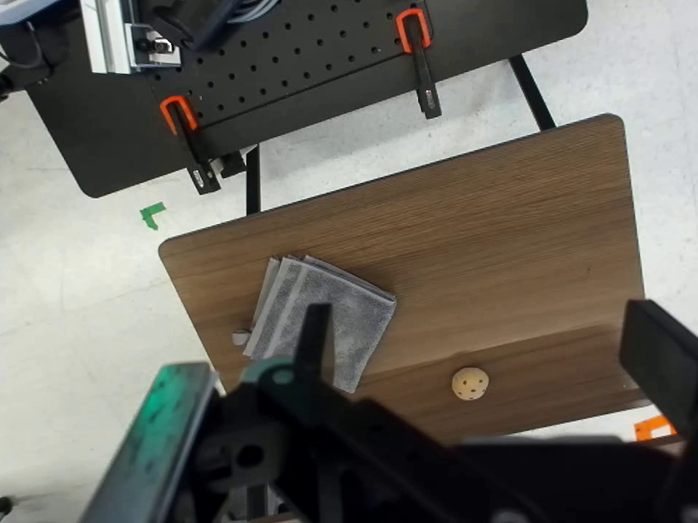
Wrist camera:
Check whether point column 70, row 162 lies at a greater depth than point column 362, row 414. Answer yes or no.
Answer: Yes.
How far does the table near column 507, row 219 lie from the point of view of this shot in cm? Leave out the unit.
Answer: 68.3
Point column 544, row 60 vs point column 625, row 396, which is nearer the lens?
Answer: point column 625, row 396
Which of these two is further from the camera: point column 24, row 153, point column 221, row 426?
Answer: point column 24, row 153
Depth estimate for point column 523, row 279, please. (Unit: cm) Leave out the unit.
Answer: 71.5
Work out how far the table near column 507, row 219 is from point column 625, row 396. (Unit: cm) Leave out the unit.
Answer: 34.6
